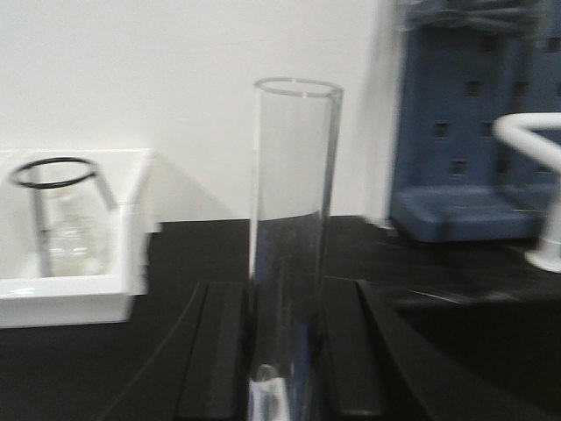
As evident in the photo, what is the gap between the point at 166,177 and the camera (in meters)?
0.60

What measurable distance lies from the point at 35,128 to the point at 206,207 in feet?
0.79

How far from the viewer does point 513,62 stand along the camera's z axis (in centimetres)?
57.8

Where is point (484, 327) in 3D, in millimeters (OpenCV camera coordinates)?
(231, 148, 498)

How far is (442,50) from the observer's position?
0.56m

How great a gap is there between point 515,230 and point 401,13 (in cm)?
31.9

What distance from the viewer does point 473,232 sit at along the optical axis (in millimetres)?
571

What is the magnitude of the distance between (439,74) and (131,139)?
1.353ft

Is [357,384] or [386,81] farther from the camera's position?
[386,81]

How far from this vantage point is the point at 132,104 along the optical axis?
560 millimetres

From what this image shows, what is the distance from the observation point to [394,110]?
598mm

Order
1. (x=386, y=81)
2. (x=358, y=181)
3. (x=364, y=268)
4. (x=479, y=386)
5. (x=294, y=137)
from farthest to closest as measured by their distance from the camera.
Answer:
(x=358, y=181) > (x=386, y=81) > (x=364, y=268) > (x=294, y=137) > (x=479, y=386)

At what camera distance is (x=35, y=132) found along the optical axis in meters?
0.56

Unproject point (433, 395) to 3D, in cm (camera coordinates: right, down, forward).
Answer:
(2.3, 3.0, 6.6)

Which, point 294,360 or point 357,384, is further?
point 294,360

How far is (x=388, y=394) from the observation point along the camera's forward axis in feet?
0.25

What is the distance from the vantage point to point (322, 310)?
0.319 ft

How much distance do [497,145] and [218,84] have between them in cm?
40.0

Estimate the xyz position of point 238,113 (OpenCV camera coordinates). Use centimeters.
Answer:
(-5.5, -11.2, 58.3)

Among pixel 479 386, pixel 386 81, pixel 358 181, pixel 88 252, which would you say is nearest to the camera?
pixel 479 386

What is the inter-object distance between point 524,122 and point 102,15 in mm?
487

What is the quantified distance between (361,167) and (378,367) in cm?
57.4

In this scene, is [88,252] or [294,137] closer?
[294,137]
